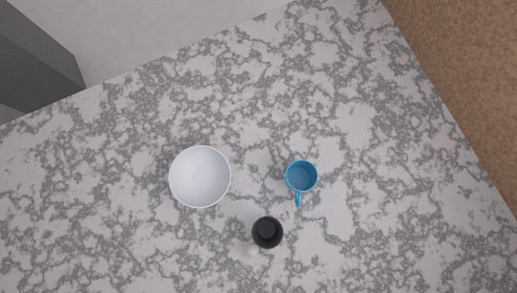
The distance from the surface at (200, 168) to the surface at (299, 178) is 0.295 m.
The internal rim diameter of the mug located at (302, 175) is 0.080 m.
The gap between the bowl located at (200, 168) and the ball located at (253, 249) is 0.147 m.
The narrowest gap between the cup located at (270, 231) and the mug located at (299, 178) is 0.067 m.
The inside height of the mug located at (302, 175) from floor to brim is 0.105 m.
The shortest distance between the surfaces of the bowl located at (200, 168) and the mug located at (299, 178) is 0.149 m.
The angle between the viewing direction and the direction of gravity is 11 deg.
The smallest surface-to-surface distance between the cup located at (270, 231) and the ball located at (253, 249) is 0.019 m.
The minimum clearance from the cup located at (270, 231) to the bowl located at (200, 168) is 0.113 m.
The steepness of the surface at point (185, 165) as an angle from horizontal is 48 deg.
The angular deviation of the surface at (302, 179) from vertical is 90 deg.
